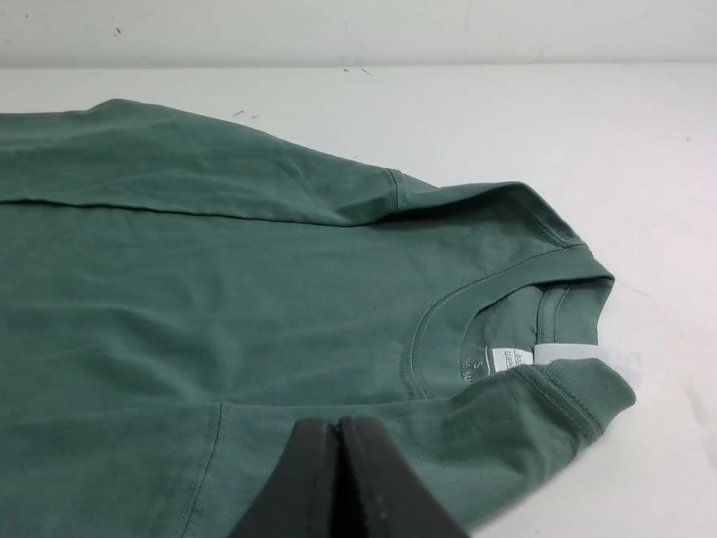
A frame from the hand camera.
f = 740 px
Input: Quick one: how much further out is the surface at <715, 201> than the surface at <221, 283>? In metres, please. Use a full sentence.
Output: Compared with the surface at <221, 283>, the surface at <715, 201> is farther from the lens by 0.102 m.
Input: what depth is the surface at <299, 490> at
In metres, please. Use a full sentence.
Output: The estimated depth of the surface at <299, 490> from the camera is 0.090 m.
Input: Which is nearer to us in this shot, the surface at <400, 526> or the surface at <343, 395>? Use a full sentence.
Output: Comparing the surface at <400, 526> with the surface at <343, 395>, the nearer to the camera is the surface at <400, 526>.
Input: Tell me how far into the scene the surface at <220, 65> sits, measured from the camera. In metres, please. Use a full sentence.
Output: In this image, the depth of the surface at <220, 65> is roughly 0.751 m.
Input: What's the distance from my viewpoint to the surface at <664, 180>? In metres, please. Use a full sentence.
Output: The distance between the camera and the surface at <664, 180> comes out to 0.534 m.
